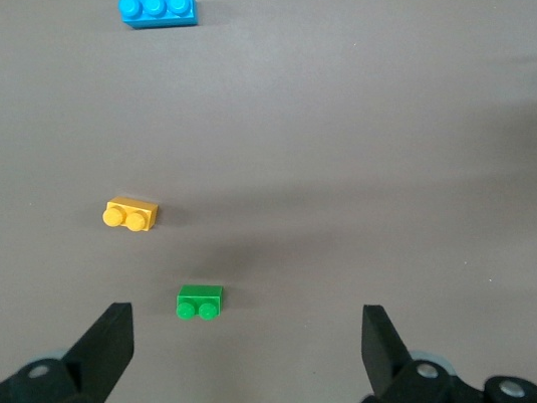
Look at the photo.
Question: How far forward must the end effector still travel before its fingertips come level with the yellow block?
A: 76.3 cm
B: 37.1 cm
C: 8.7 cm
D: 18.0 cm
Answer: B

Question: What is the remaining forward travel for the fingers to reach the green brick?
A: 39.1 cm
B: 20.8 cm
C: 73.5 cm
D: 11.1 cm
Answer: A

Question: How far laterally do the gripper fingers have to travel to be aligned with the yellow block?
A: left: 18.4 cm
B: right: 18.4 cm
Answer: A

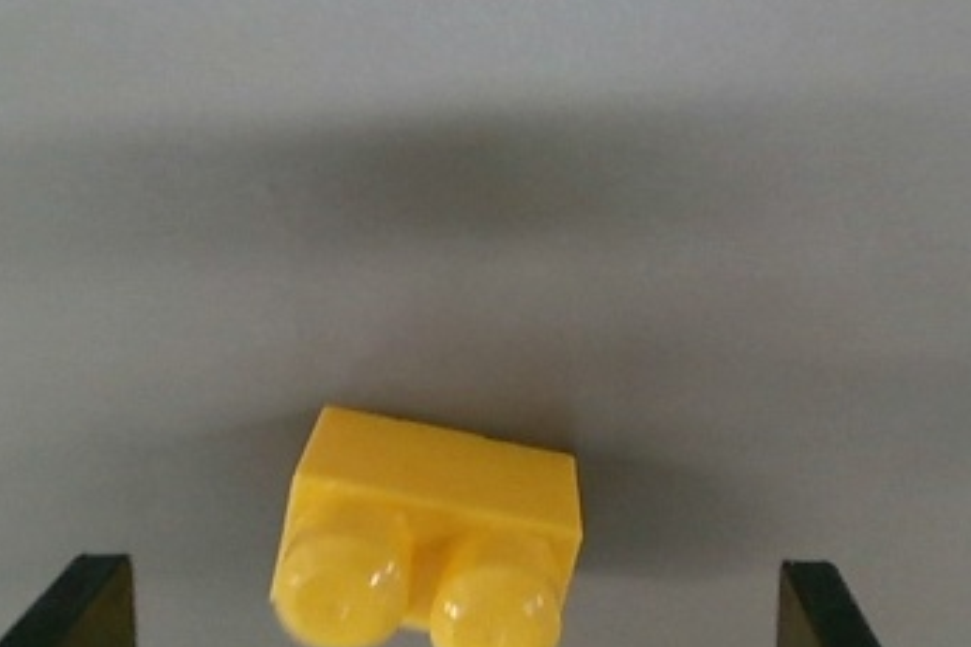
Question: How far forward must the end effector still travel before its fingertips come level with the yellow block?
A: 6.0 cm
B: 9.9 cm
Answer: A

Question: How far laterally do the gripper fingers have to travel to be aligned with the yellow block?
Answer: Left: 1.1 cm.

